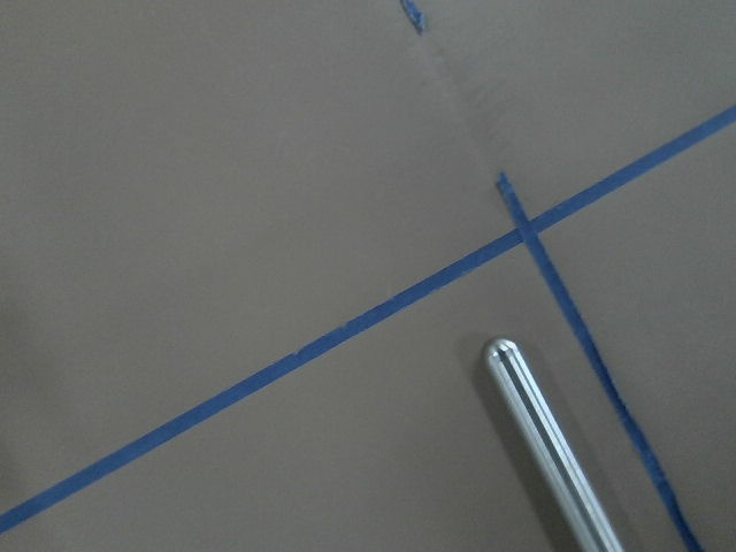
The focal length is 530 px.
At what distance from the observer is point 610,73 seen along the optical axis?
35.7 cm

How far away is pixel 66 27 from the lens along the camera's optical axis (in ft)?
1.097

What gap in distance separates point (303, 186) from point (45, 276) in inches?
6.55

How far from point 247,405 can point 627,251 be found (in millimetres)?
264

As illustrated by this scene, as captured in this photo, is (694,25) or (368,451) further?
(694,25)

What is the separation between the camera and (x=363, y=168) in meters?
0.343

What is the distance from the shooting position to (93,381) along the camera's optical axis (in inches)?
12.79

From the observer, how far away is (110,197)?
331mm

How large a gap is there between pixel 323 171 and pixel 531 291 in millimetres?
154

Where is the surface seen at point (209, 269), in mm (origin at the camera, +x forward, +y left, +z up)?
(333, 99, 6)

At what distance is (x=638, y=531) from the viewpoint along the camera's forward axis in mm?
342

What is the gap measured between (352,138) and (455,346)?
0.149 m

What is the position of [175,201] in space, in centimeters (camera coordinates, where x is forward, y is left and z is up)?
(33.4, 12.0, 4.8)

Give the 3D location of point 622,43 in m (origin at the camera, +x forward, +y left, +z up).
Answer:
(0.358, -0.171, 0.159)

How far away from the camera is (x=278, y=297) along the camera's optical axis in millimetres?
335

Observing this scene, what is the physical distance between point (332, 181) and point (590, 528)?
0.882ft

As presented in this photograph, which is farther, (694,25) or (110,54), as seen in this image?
(694,25)

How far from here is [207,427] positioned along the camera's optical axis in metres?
0.328

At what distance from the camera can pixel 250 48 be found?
1.121 ft

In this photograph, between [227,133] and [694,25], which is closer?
[227,133]

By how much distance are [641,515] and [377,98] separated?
31.8 centimetres
